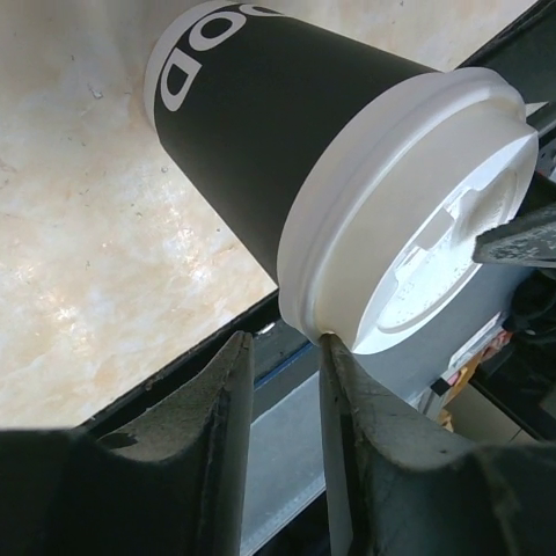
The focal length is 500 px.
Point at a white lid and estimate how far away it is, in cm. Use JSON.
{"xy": [421, 176], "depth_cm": 11.1}
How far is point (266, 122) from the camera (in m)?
0.132
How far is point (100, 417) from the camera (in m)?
0.295
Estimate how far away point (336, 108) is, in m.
0.121
